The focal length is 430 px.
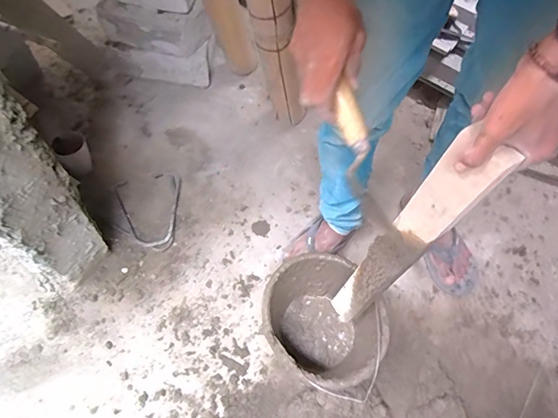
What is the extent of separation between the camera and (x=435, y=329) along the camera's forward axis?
0.94m

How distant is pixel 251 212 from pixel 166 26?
497 mm

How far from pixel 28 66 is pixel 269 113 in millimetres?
650

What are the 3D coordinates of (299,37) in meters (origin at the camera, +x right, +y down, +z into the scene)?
(0.023, -0.196, 0.490)

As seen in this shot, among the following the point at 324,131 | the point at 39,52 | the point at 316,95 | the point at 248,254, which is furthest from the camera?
the point at 39,52

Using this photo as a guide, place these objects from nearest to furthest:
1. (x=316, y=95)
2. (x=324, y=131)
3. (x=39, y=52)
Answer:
1. (x=316, y=95)
2. (x=324, y=131)
3. (x=39, y=52)

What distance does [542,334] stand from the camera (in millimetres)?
939

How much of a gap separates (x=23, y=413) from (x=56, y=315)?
18.6cm

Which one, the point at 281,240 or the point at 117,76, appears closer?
the point at 281,240

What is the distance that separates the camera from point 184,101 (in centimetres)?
116.8

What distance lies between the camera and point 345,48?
0.47 m

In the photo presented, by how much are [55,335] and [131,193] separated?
34.7cm

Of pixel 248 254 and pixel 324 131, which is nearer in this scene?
pixel 324 131

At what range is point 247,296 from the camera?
950mm

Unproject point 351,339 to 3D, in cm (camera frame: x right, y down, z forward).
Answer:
(15.3, 27.5, 90.3)

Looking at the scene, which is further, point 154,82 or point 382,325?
point 154,82

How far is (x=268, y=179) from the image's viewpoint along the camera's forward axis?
1090 mm

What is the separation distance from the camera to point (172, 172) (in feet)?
3.48

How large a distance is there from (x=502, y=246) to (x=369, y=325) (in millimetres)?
446

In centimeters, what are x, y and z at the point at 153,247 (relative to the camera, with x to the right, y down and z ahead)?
(-28.6, 8.8, 97.3)

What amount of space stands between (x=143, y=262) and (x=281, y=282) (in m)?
0.33

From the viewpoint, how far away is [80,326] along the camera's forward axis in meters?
0.89

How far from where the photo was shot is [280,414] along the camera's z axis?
2.767 ft
